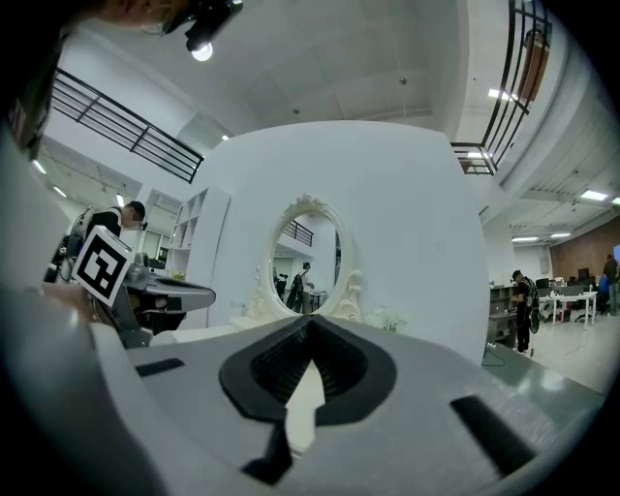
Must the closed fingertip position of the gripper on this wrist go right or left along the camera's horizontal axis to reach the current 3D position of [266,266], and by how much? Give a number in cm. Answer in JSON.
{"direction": "left", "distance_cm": 27.5}

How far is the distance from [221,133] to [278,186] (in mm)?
4985

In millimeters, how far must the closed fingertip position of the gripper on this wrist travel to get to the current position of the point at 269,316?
776

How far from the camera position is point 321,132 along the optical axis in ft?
3.504

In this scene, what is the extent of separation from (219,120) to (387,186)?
5456 mm

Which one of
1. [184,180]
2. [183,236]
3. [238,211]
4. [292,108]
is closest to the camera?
[238,211]

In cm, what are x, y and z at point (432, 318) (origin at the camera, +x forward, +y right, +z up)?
(46.0, 48.8, -30.4)

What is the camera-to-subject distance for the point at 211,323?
1051mm

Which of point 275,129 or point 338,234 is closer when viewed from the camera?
point 338,234

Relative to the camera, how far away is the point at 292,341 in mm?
79

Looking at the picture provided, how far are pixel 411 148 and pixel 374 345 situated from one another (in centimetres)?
104.2

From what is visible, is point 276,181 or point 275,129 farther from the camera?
point 275,129

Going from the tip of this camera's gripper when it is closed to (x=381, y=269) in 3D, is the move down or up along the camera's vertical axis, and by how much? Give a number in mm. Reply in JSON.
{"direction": "down", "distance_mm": 62}

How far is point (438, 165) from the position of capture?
0.594 meters

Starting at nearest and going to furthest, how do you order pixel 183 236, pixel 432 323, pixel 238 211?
pixel 432 323 < pixel 238 211 < pixel 183 236

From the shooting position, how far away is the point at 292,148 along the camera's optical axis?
1168mm

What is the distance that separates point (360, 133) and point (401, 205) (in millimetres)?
665

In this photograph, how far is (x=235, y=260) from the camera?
1.086 metres

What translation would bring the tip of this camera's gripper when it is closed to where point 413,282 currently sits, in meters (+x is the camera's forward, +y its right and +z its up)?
(0.429, 0.430, -0.109)

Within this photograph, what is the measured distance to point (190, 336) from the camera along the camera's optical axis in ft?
1.756

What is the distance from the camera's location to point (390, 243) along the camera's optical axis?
2.034 ft

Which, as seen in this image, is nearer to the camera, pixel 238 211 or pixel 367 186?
pixel 367 186

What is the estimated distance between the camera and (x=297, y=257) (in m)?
0.830

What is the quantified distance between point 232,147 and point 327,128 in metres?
1.862

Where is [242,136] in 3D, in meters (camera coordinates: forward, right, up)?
(1.997, -1.188, 1.825)

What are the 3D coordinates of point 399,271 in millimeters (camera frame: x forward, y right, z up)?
(573, 375, -120)

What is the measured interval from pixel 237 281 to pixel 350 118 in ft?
18.869
